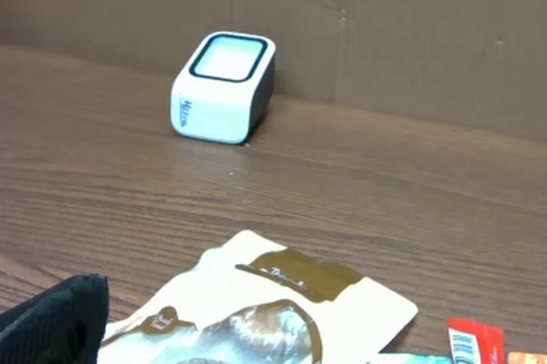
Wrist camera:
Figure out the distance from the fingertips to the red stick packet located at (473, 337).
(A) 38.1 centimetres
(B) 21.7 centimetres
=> (B) 21.7 centimetres
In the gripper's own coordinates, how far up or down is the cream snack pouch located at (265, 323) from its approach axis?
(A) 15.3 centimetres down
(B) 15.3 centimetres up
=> (A) 15.3 centimetres down
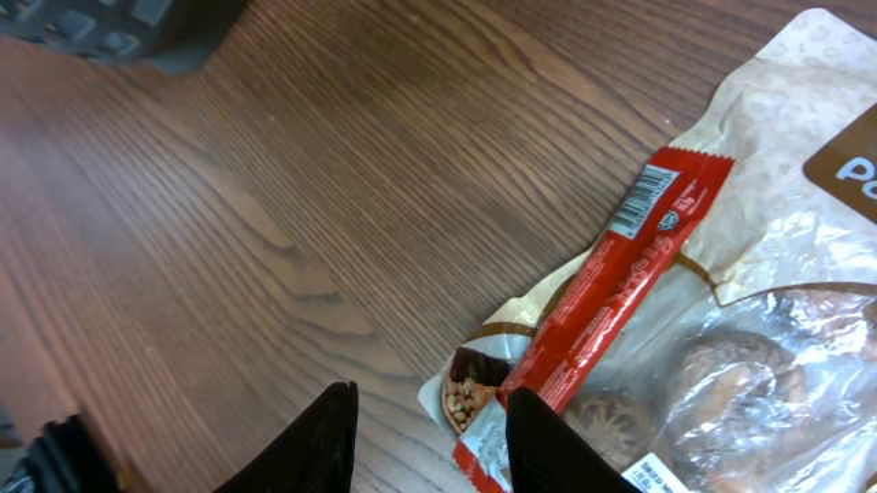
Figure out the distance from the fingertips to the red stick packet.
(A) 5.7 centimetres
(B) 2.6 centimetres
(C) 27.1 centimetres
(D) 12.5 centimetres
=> (D) 12.5 centimetres
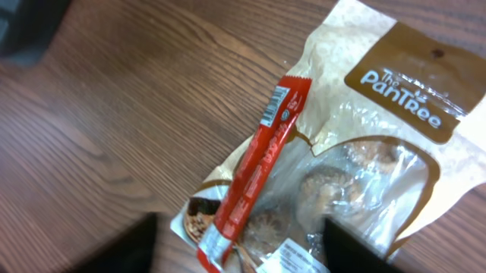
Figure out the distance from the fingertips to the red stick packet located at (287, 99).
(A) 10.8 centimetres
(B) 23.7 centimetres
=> (A) 10.8 centimetres
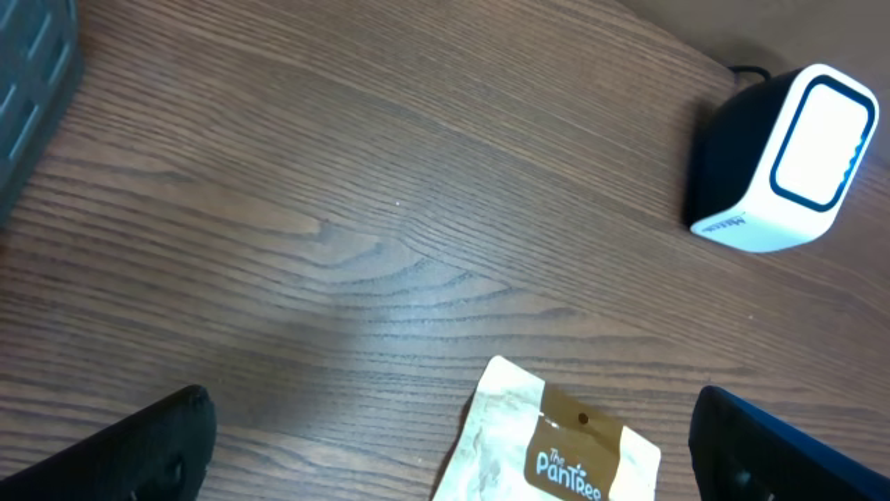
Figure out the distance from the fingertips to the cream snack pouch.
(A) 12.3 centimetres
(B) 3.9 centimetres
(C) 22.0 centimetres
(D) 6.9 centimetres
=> (C) 22.0 centimetres
